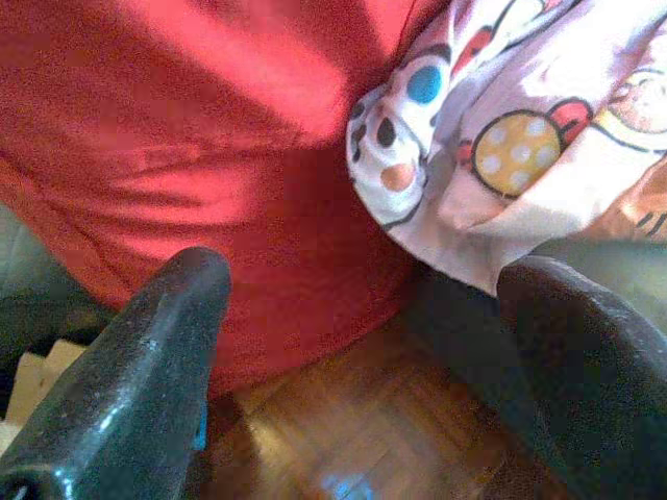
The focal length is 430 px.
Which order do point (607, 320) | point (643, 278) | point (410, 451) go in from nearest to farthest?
point (607, 320) → point (643, 278) → point (410, 451)

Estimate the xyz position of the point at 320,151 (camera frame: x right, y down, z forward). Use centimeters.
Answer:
(-0.9, -8.0, 34.0)

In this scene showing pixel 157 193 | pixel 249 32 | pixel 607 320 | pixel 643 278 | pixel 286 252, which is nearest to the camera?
pixel 607 320

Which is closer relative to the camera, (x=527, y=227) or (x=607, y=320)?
(x=607, y=320)

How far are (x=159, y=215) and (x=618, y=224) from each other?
1.044 ft

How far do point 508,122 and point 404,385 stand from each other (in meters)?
0.455

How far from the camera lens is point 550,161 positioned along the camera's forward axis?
299mm

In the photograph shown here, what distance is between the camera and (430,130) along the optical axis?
324 mm

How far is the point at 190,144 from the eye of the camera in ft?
0.820

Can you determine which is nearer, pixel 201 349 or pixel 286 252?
pixel 201 349

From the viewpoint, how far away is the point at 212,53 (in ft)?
0.645

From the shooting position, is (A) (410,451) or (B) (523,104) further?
(A) (410,451)

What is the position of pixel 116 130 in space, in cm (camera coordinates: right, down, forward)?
(-11.1, -6.2, 21.7)

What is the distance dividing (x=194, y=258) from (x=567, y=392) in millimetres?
77

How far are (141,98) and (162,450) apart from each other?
0.608 feet

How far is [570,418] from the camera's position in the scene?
0.075 meters

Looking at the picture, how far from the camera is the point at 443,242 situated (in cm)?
36.2

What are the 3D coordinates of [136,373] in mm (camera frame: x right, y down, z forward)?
(-28, 18, 60)

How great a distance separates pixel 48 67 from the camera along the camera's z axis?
17.4 centimetres

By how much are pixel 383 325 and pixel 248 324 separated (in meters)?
0.286

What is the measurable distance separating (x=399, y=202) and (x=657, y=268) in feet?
0.670

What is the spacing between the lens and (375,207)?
350mm

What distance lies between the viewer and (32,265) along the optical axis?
0.420 meters
